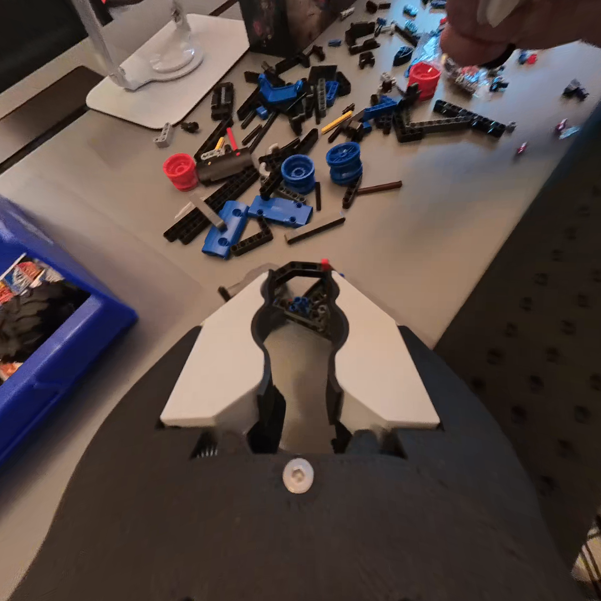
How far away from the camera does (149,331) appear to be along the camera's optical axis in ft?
0.683

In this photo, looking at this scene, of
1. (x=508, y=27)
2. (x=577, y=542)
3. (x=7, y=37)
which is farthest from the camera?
(x=7, y=37)

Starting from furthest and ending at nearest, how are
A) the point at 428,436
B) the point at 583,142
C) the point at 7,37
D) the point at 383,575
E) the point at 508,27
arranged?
the point at 7,37, the point at 583,142, the point at 508,27, the point at 428,436, the point at 383,575

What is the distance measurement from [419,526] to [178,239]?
0.247 metres

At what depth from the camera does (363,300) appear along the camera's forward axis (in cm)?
10.7

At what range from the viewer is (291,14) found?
287 millimetres

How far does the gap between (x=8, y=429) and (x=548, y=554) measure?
252mm

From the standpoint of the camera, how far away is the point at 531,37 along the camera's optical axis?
6.69 inches

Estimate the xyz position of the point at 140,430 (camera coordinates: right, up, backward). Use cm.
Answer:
(-3.8, -3.1, -6.1)

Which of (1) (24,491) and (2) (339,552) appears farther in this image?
(1) (24,491)

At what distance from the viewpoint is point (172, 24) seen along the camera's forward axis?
0.387 m

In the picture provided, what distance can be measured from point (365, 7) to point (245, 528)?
1.781 feet

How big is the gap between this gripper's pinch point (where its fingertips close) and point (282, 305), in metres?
0.027

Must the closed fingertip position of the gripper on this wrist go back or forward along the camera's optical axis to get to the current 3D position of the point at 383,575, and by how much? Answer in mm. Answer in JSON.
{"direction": "back", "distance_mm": 114}

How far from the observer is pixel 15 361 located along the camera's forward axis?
7.88 inches

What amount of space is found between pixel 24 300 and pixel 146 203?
0.142 m

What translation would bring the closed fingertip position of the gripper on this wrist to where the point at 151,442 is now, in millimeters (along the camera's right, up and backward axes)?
(-35, -48, 93)

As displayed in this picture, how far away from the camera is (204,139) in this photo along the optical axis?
0.288 meters

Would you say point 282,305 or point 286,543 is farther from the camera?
point 282,305

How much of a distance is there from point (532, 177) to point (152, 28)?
570 millimetres

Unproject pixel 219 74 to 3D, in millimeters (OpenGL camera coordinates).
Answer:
(-104, 290, -324)

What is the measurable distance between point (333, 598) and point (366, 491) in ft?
0.049

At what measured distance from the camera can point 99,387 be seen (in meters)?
0.196

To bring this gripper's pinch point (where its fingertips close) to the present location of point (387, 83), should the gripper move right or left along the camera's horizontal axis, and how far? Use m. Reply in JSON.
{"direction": "right", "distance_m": 0.092}

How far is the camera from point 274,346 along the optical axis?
191 mm

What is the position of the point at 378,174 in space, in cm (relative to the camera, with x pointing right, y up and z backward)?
(7.4, 12.0, -23.9)

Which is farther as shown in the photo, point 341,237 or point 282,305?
point 341,237
